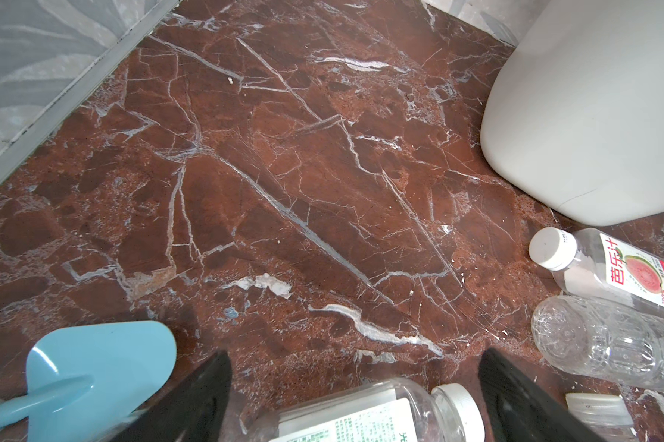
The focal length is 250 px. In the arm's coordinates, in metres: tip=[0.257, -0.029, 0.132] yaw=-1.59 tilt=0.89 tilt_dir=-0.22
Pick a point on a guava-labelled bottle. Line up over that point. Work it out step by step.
Guava-labelled bottle: at (388, 412)
Spot straight below the gripper: (317, 351)
Gap right in the image ≈ 0.045 m
Gap up in the image ≈ -0.033 m
Image right, in the arm's axes = (cos(yaw), sin(yaw)) = (cos(-1.59), sin(-1.59)) = (-0.019, -1.000)
Image up, in the arm's axes = (-sin(yaw), cos(yaw)) = (1.000, -0.019)
Move = gap right × image right + gap up × image up = 0.045 × (-0.019, -1.000) + (-0.033) × (1.000, -0.019) = (-0.034, -0.044) m
Goal = tip + move = (0.257, -0.029) + (-0.034, -0.044) = (0.223, -0.073) m
Length of the move = √((-0.034)² + (-0.044)²) = 0.056 m
Already lined up (within 0.02 m)? 0.056 ≥ 0.02, so no
